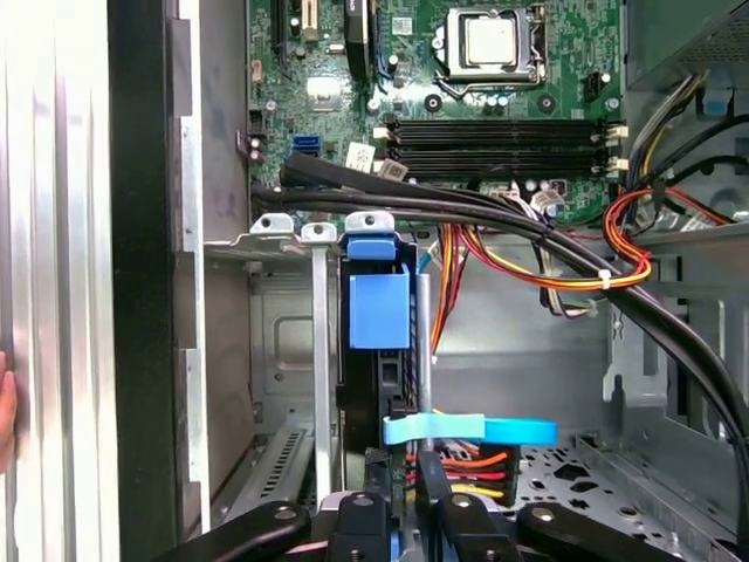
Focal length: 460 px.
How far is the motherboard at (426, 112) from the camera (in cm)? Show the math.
Real size ≈ 24.3 cm
Edges: (249, 112), (620, 112)
Size in the image = 620 − 249 = 371 px
Depth = focal length × real size / size in the image = 460 × 24.3 / 371 = 30.1 cm
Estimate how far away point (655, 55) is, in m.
0.282
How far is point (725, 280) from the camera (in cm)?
21.8
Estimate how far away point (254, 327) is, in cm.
31.4
